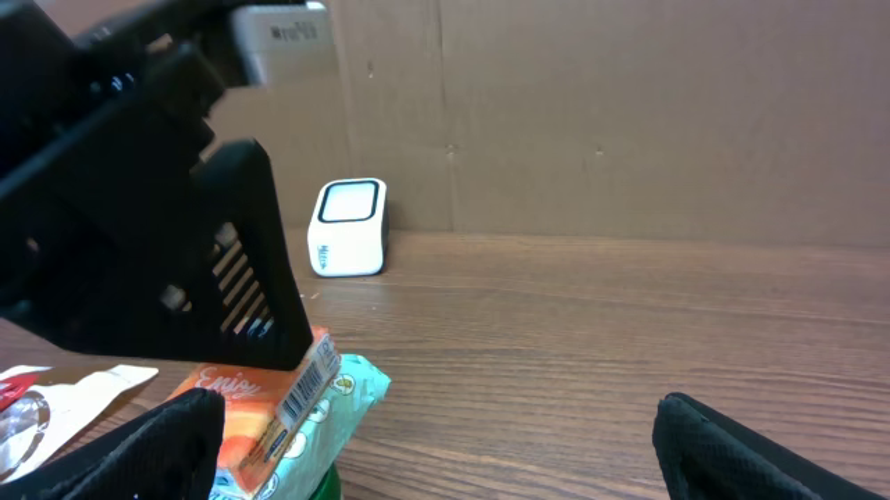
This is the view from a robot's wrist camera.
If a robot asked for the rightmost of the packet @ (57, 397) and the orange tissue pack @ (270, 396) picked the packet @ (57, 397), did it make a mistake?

Yes

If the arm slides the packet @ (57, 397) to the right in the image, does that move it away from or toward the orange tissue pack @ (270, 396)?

Toward

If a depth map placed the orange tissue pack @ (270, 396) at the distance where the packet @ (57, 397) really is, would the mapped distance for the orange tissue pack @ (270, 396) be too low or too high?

Too high

